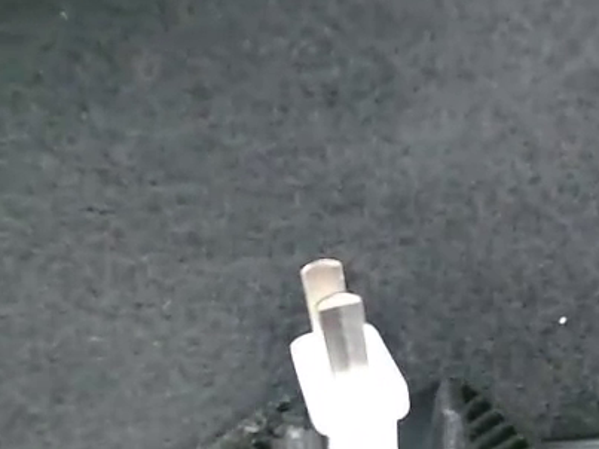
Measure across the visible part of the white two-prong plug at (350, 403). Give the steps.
Physical span ≈ 1.6 cm
Endpoints: (309, 418), (406, 385)
Span in the image = √((406 - 309)² + (418 - 385)²) = 102 px
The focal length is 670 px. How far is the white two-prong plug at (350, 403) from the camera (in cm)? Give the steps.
Depth = focal length · physical span / span in the image = 670 · 1.6 / 102 = 10.5 cm
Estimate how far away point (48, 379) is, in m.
0.110
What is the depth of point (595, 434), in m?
0.125
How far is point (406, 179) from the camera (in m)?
0.103
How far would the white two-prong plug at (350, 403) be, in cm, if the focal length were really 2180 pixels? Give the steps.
Depth = focal length · physical span / span in the image = 2180 · 1.6 / 102 = 34.2 cm
